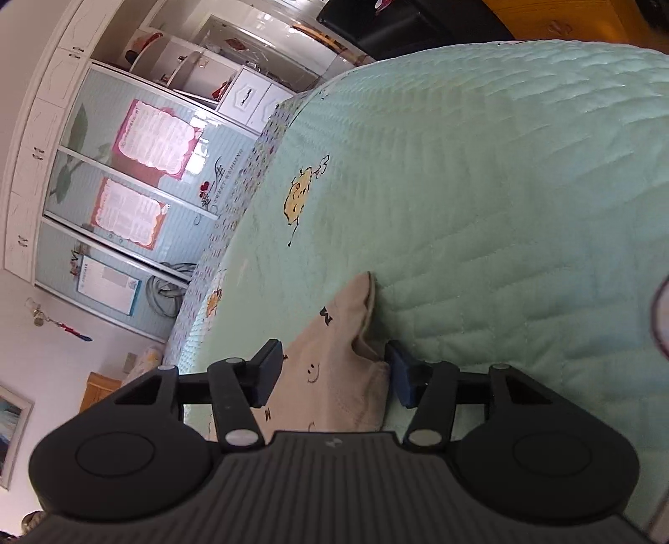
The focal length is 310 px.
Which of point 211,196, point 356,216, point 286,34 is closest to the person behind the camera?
point 356,216

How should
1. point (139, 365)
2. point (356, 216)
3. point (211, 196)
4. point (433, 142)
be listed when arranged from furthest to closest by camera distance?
point (211, 196), point (139, 365), point (356, 216), point (433, 142)

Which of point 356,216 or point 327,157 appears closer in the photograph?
point 356,216

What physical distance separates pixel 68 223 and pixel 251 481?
2.932 metres

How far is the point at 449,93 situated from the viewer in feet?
0.538

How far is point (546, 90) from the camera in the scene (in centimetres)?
10.1

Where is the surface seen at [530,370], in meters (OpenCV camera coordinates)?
(0.065, 0.033, 0.083)

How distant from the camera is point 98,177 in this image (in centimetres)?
183.0

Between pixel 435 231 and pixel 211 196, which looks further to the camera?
pixel 211 196

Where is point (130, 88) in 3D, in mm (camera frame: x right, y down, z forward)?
(-1464, -1315, 1587)

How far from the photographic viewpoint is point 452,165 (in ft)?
0.473

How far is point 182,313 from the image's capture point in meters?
1.361

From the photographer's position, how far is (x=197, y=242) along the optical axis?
92.47 inches

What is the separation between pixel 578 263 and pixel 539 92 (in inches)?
3.44

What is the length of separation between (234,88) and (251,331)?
2089mm

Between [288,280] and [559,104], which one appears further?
[288,280]

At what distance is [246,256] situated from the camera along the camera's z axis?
492 millimetres

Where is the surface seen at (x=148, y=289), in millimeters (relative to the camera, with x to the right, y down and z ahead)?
(-1622, 165, 2381)

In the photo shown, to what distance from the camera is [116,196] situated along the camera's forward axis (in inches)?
76.88

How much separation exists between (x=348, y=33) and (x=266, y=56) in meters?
3.107

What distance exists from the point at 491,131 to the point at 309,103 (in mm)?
475

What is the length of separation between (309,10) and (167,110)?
1.372 metres

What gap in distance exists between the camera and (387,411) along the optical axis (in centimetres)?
11.3
